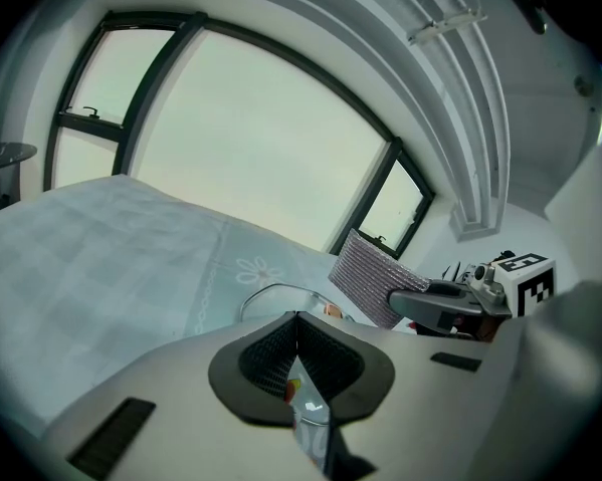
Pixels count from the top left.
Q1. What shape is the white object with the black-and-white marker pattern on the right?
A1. It is shaped like a cube.

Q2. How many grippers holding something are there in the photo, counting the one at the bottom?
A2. Two grippers.

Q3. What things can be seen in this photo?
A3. There is a bed with a pale blue cover, a large window with dark frames, a gripper in front, another gripper on the right, a silvery textured item and a white cube with a black-and-white marker.

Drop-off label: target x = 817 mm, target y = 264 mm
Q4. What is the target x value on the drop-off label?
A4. 817 mm

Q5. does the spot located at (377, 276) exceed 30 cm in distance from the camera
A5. Nope.

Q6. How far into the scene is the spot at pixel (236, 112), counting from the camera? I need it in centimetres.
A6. Approximately 69.3 cm.

